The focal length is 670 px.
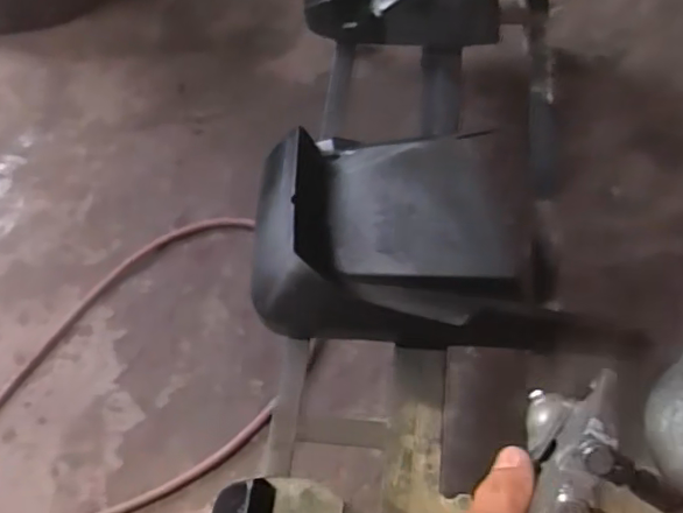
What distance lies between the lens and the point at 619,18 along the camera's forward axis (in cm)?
128.2

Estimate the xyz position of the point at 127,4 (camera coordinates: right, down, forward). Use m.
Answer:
(-0.445, -0.525, 1.384)

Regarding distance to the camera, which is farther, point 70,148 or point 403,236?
point 70,148

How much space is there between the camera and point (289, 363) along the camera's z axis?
1004 millimetres

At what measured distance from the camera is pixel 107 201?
117.9cm

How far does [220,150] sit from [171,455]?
539 mm

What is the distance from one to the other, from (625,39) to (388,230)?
2.825 feet

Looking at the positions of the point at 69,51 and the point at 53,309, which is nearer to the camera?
the point at 53,309

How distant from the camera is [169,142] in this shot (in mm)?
1215

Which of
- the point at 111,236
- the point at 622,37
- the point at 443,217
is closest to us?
the point at 443,217

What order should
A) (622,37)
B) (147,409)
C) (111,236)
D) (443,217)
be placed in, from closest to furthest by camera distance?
(443,217) → (147,409) → (111,236) → (622,37)

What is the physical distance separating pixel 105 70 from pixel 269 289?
88.0 centimetres

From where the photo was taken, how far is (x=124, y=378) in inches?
39.88

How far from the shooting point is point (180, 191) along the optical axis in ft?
3.77

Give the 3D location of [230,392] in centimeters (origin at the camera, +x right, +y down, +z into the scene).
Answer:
(-16.6, 20.3, 99.4)

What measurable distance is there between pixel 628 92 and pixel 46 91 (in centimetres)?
112.0

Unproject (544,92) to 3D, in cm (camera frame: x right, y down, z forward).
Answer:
(23.6, -19.0, 77.2)

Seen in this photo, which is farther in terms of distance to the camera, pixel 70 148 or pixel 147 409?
pixel 70 148

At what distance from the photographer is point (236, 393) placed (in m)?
0.99

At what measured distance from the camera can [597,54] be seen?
49.31 inches

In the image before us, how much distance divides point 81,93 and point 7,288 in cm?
43.1

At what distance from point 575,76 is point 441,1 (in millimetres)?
552

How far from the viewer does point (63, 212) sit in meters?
1.21
